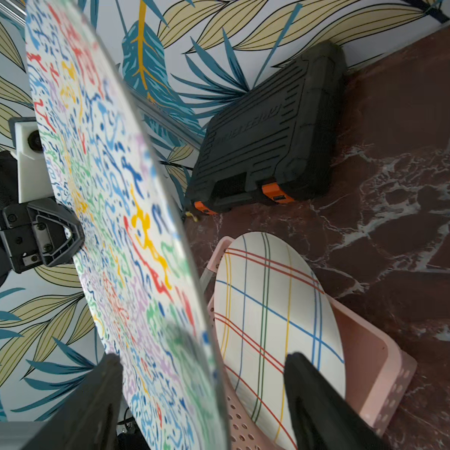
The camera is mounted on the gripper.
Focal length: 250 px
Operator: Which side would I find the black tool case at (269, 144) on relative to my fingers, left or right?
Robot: The answer is right.
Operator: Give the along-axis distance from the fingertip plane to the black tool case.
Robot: 40.7 centimetres forward.
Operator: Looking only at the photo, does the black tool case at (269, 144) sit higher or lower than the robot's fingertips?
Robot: The black tool case at (269, 144) is higher in the photo.
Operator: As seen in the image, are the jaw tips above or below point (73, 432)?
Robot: In the image, the jaw tips are above point (73, 432).
